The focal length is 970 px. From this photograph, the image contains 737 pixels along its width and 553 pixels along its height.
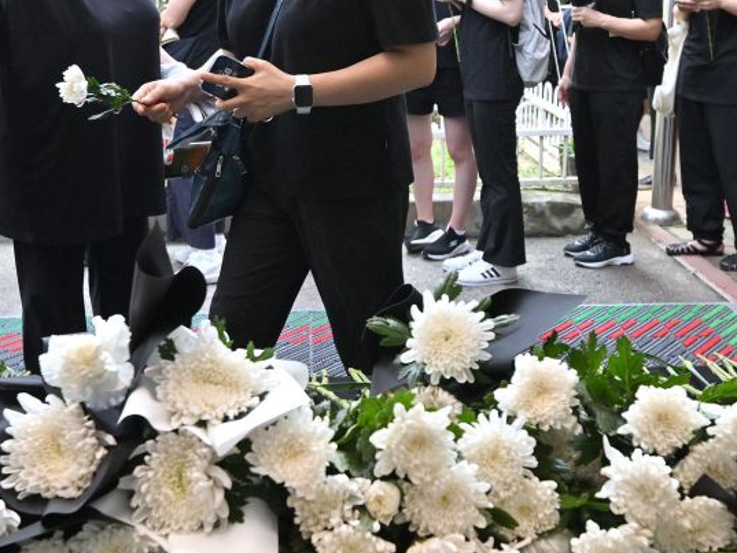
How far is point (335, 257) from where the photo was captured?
6.08 feet

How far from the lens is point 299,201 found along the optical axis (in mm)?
1845

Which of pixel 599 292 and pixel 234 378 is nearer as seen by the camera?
pixel 234 378

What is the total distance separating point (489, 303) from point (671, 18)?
438 centimetres

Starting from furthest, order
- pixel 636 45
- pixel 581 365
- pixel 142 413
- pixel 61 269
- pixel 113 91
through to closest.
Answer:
pixel 636 45, pixel 61 269, pixel 113 91, pixel 581 365, pixel 142 413

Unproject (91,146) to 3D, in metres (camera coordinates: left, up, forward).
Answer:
(0.58, 0.27, 1.98)

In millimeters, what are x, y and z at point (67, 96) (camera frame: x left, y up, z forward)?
(485, 290, 1507)

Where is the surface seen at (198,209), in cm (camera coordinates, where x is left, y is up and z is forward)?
(33, 13, 184)

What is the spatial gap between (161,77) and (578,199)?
3.42 m

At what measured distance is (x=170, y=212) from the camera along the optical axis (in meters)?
4.80

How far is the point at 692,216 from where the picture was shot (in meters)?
4.77

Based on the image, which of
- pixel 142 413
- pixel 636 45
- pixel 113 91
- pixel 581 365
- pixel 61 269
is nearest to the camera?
pixel 142 413

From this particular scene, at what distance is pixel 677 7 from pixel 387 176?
9.74ft

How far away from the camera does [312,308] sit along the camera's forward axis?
160 inches

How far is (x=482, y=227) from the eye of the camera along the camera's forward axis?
429 cm

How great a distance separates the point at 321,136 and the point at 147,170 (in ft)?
1.86

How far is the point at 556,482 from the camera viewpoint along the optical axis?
0.98 metres

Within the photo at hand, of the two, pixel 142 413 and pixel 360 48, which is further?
pixel 360 48

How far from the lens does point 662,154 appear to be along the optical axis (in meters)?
5.17

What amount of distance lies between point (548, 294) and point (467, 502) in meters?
0.32

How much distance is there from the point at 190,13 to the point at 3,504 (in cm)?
315

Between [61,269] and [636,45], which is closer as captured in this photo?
[61,269]

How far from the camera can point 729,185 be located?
14.7 feet
